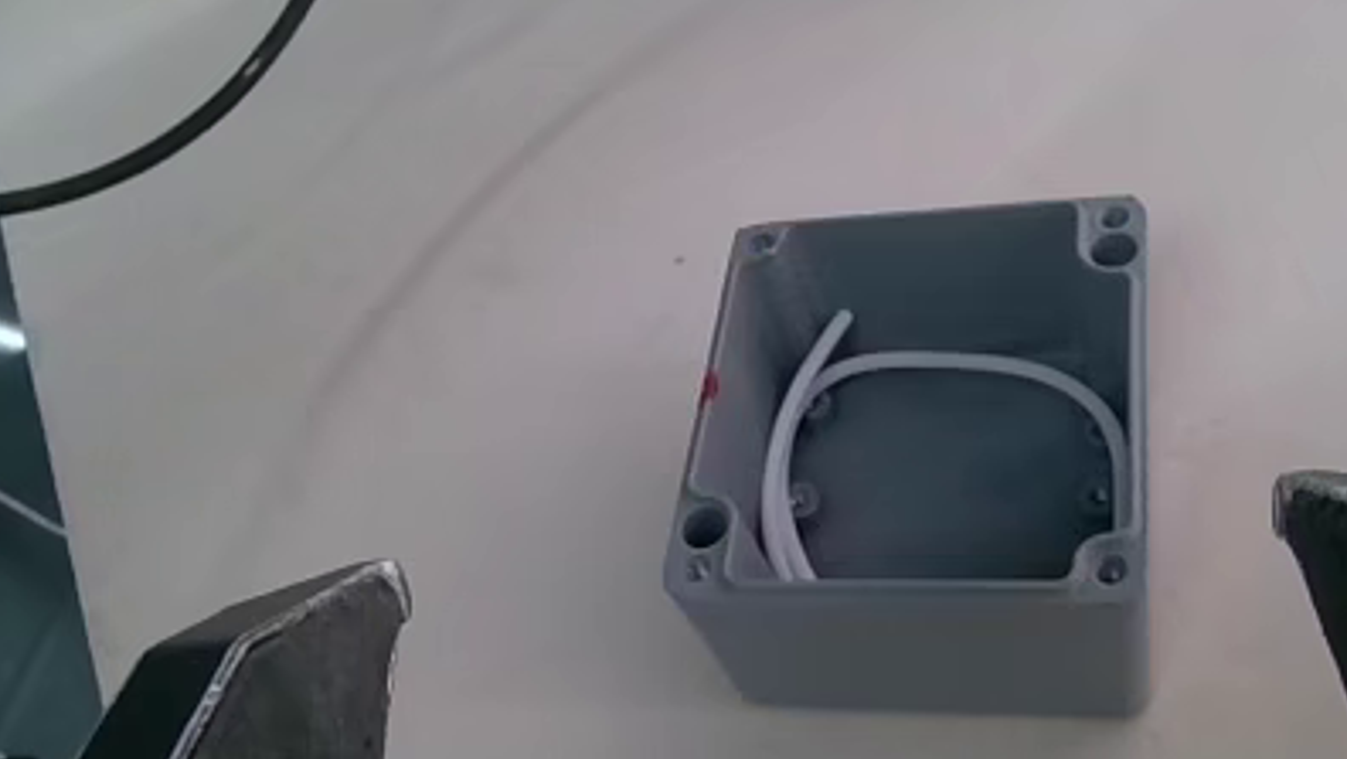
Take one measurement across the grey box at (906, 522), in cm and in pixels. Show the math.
Actual size: about 8.0 cm
Opposite edges: (906, 216), (906, 706)
Size in the image = 706 - 216 = 490 px
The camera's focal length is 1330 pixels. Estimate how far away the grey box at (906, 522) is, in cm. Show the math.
Depth = focal length * actual size / size in the image = 1330 * 8.0 / 490 = 21.7 cm
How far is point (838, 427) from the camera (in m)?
0.248
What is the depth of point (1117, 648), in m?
0.182
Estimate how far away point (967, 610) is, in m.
0.178
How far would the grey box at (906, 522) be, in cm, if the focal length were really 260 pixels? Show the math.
Depth = focal length * actual size / size in the image = 260 * 8.0 / 490 = 4.2 cm
